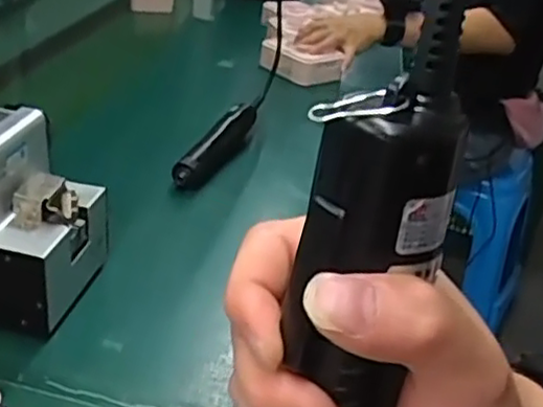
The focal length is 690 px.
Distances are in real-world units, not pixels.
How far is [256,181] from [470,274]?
0.970m

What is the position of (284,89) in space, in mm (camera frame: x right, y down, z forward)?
(20, -185, 1129)

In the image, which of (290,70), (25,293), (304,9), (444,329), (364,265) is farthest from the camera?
(304,9)

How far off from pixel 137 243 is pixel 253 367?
592mm

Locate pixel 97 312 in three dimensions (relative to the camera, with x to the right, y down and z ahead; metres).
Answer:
(-0.194, 0.122, 0.757)

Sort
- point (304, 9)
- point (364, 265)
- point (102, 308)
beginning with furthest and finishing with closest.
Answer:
point (304, 9), point (102, 308), point (364, 265)

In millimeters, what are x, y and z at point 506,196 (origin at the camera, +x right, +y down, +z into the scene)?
(540, -17, 1658)

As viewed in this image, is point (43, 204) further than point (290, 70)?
No

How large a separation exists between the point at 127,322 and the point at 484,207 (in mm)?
1087

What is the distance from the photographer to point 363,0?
158.8 cm

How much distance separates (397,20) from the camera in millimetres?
1239

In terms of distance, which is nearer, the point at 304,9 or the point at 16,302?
the point at 16,302

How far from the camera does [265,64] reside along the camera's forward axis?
1212 mm

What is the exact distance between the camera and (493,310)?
1737 millimetres

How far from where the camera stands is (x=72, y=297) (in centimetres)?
62.2

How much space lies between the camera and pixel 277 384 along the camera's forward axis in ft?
0.686

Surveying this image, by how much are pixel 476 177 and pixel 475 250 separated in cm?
20.0

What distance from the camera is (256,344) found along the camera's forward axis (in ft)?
0.673

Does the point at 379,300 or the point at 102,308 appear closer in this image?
the point at 379,300

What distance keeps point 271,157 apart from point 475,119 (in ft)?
2.109

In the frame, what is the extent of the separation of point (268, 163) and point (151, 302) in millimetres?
268

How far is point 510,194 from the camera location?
166.4cm

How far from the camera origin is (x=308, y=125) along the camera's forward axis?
3.520 ft
